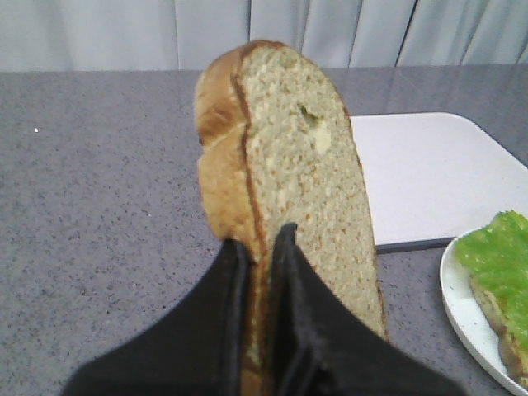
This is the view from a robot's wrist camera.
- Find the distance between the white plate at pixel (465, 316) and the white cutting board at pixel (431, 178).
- About 7 in.
